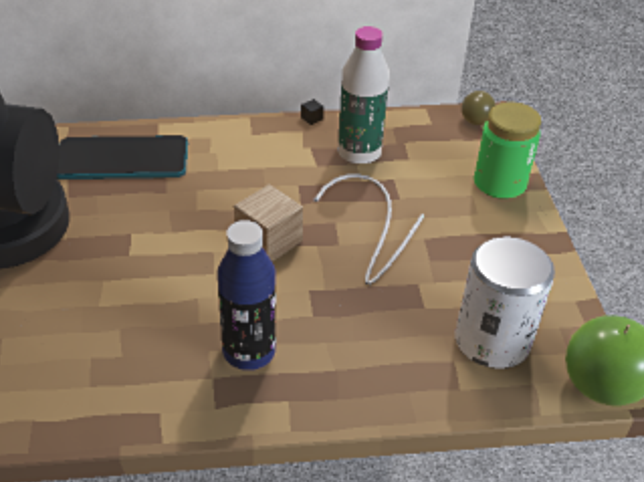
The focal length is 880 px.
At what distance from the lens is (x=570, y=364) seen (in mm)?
805

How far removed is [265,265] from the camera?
764 mm

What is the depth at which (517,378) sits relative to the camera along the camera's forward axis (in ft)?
2.759

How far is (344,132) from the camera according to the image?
3.457 feet

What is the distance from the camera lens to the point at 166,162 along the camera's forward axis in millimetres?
1050

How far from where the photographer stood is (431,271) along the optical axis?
0.942m

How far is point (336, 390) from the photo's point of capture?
822mm

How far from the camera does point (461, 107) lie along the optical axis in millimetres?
1130
